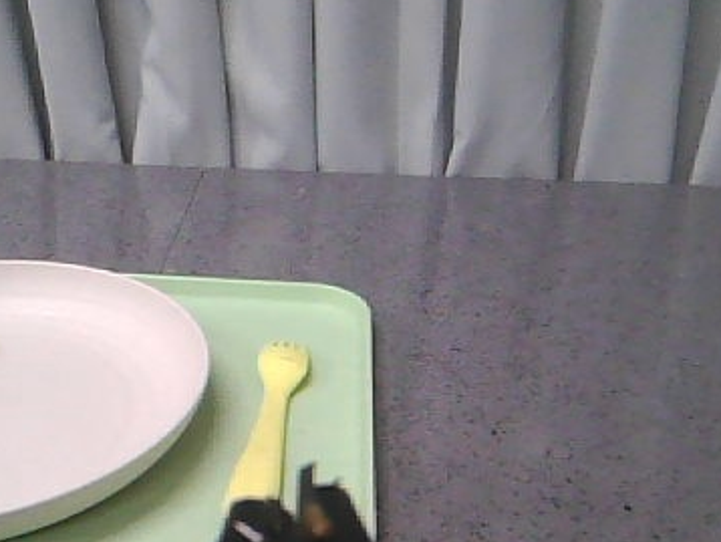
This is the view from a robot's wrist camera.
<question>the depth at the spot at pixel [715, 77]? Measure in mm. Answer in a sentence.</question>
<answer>The range from the camera to the spot at pixel [715, 77] is 768 mm.</answer>
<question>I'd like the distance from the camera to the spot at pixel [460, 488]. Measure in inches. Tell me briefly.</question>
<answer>The depth of the spot at pixel [460, 488] is 16.7 in.</answer>
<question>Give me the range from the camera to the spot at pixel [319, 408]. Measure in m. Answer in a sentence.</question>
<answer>From the viewpoint of this photo, the spot at pixel [319, 408] is 0.470 m away.</answer>
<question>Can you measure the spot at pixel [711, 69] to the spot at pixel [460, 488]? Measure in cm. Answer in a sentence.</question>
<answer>A string stretched from the spot at pixel [711, 69] to the spot at pixel [460, 488] would measure 46.9 cm.</answer>
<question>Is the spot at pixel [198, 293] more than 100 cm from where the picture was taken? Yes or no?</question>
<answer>No.</answer>
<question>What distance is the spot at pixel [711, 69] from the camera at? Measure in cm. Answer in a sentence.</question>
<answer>The spot at pixel [711, 69] appears at a camera distance of 76.5 cm.</answer>
